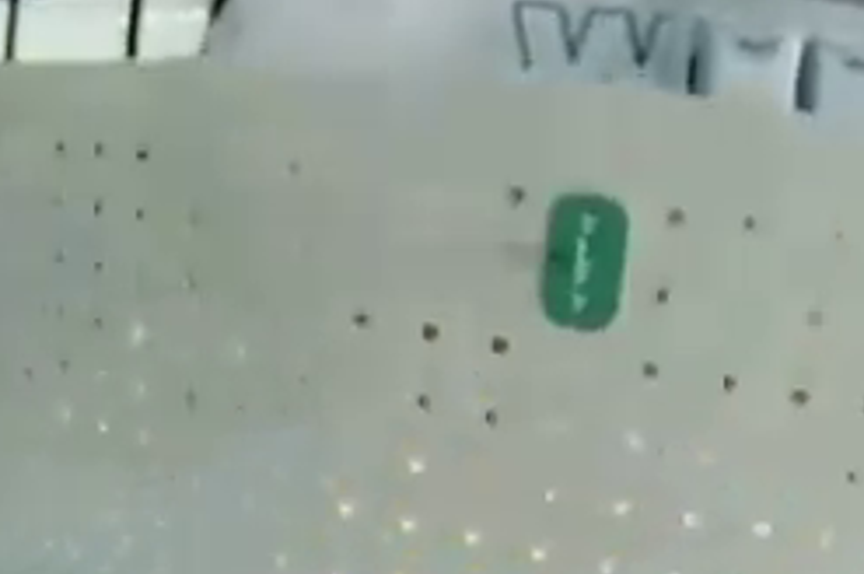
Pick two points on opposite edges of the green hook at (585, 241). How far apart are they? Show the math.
True size ≈ 4.6 cm
Opposite edges: (577, 331), (591, 191)
Size in pixels = √((591 - 577)² + (331 - 191)²) = 141 px
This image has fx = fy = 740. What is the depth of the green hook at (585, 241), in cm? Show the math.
Distance = focal length × true size / size in pixels = 740 × 4.6 / 141 = 24.1 cm
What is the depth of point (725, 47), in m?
1.88
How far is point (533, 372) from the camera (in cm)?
24.8
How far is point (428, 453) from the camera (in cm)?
26.5
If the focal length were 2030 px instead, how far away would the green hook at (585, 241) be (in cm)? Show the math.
Distance = focal length × true size / size in pixels = 2030 × 4.6 / 141 = 66.2 cm
